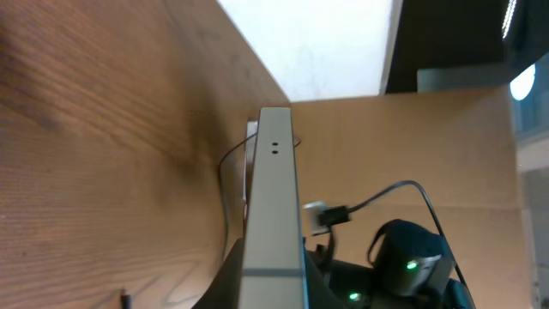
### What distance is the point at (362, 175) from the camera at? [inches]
42.3 in

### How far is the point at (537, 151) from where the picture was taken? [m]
2.843 m

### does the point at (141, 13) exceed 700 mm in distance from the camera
no

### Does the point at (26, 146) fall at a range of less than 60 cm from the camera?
yes

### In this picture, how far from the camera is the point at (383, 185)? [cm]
104.6 cm

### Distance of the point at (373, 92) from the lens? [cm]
109.9 cm

